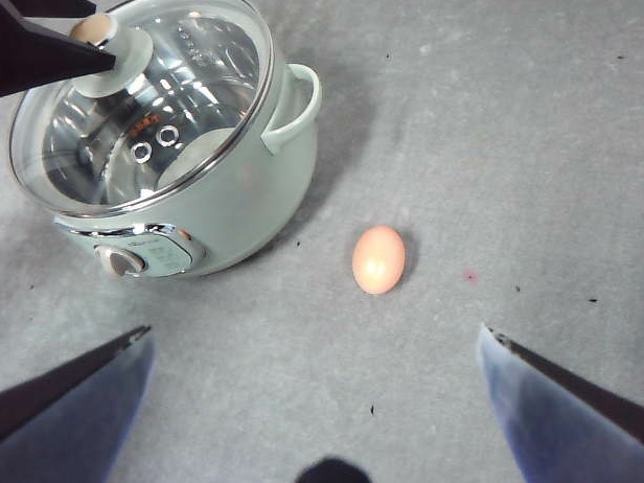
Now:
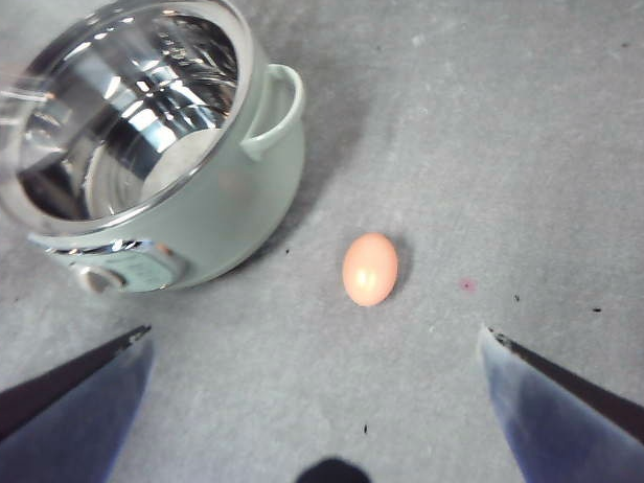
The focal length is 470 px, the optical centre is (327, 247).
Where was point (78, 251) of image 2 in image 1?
[99, 233]
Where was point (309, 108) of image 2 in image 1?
[321, 110]
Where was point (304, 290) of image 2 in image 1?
[314, 279]
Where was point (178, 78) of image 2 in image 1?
[198, 79]
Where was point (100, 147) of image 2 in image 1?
[121, 140]
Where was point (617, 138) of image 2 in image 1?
[612, 142]
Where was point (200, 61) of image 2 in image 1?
[220, 62]
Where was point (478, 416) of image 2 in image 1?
[480, 398]
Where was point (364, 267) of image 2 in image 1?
[373, 258]
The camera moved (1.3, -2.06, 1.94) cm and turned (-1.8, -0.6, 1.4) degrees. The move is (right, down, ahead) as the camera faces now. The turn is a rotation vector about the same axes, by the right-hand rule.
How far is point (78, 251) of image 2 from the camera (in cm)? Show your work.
Match in image 1: (99, 233)
Lens distortion: small
Without the rotation = (99, 233) rotated by (1.8, 0.6, -1.4) degrees = (104, 224)
Shift in y = 224 - 251 = -27 px
Pixels from centre = 224 - 247 = -23 px
Depth = (focal length × move down - pixels from centre × move ahead) / shift = (470 × (-2.06) - (-23) × 1.94) / (-27) = (-968.2 - (-44.62)) / (-27) = -923.58 / (-27) = 34.2 cm
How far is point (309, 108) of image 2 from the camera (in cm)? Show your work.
Match in image 1: (321, 110)
Lens distortion: small
Without the rotation = (321, 110) rotated by (1.8, 0.6, -1.4) degrees = (322, 94)
Shift in y = 94 - 108 = -14 px
Pixels from centre = 94 - 247 = -153 px
Depth = (focal length × move down - pixels from centre × move ahead) / shift = (470 × (-2.06) - (-153) × 1.94) / (-14) = (-968.2 - (-296.82)) / (-14) = -671.38 / (-14) = 48.0 cm
